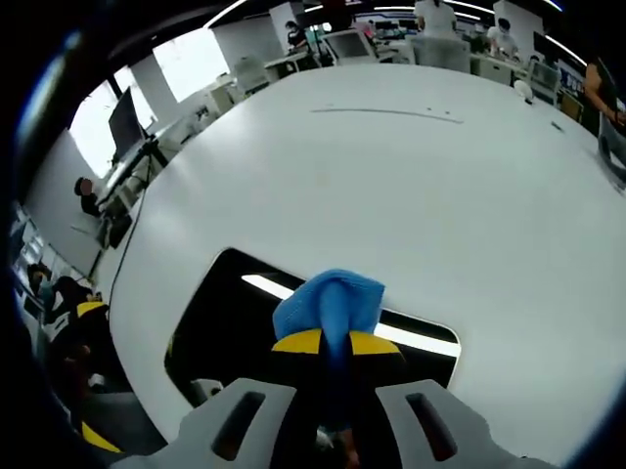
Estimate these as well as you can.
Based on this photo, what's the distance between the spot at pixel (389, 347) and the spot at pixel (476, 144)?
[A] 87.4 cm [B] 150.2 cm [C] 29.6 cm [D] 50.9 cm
C
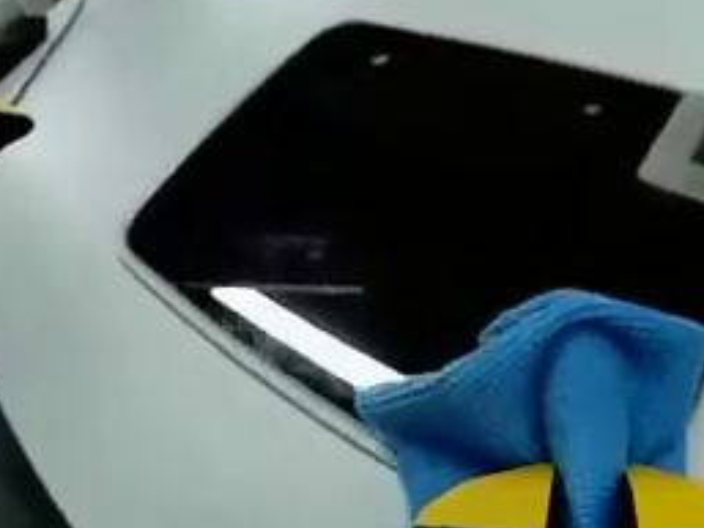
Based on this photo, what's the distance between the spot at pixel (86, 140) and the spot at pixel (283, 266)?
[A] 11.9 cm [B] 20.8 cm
B
